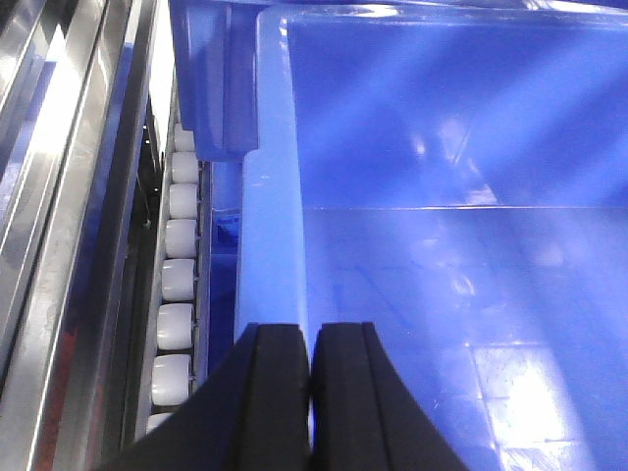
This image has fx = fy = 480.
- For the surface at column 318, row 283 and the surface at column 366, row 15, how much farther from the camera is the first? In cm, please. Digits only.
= 7.3
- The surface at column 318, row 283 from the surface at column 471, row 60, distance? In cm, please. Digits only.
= 17.7
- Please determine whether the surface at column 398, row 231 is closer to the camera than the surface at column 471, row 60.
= no
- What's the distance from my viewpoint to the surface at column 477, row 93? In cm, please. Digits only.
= 31.6
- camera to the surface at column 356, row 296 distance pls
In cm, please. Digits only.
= 34.7
